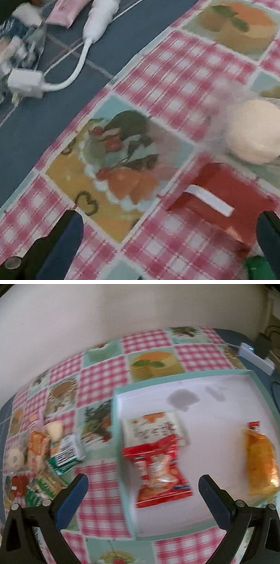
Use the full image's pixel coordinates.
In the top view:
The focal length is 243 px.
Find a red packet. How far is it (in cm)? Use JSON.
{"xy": [220, 204], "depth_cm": 17.7}
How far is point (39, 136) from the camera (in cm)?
25.0
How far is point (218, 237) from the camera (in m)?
0.190
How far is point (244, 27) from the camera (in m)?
0.284
